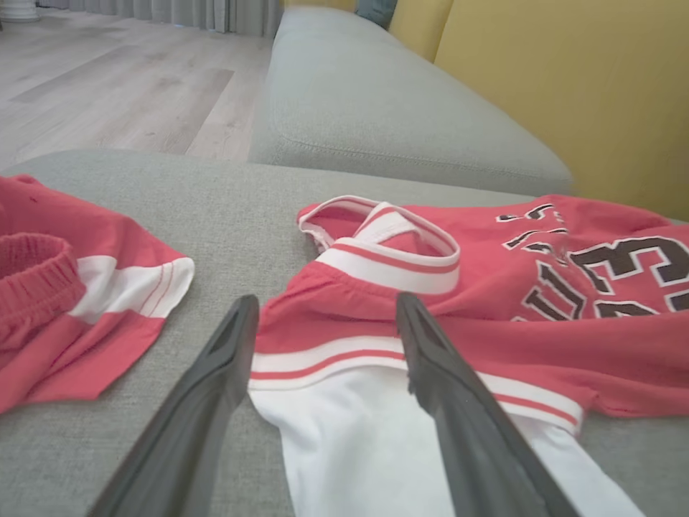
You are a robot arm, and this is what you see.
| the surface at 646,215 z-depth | 289 mm. |
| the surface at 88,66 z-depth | 1668 mm. |
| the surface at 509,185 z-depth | 582 mm. |
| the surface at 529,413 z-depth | 152 mm. |
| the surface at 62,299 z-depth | 140 mm. |
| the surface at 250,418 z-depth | 143 mm. |
